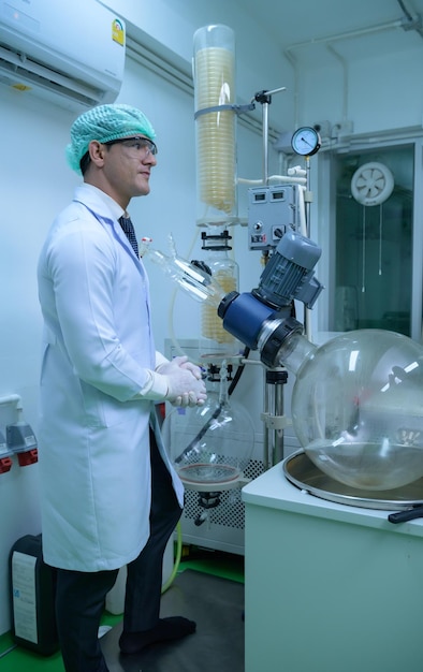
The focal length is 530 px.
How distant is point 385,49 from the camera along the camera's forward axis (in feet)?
12.0

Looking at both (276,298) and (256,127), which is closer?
(276,298)

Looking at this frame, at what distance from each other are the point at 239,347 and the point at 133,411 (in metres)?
0.74

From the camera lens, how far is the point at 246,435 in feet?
6.75

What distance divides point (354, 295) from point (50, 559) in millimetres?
3337

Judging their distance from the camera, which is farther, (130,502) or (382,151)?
(382,151)

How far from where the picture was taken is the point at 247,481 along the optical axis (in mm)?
1838

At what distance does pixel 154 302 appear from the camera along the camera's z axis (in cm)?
267

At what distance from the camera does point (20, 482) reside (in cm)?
186

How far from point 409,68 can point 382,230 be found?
1.12 metres

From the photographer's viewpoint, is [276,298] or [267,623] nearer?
[267,623]

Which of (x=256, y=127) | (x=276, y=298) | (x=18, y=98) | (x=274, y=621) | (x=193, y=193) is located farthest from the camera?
(x=256, y=127)

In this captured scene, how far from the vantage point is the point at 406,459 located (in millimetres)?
1072

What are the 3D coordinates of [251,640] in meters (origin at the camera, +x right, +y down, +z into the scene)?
(0.08, 0.64, 1.11)

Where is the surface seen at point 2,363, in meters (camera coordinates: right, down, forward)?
(-0.72, 0.09, 1.82)

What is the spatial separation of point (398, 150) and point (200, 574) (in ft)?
10.8

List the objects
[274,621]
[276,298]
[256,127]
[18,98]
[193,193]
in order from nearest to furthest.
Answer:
[274,621]
[276,298]
[18,98]
[193,193]
[256,127]

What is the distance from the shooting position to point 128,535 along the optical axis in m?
1.36

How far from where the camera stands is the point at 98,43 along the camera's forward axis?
6.17 feet

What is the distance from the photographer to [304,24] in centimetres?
339

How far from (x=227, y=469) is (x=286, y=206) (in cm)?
98

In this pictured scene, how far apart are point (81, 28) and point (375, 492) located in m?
1.74

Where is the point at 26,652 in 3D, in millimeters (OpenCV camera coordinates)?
(-613, 1047, 1749)
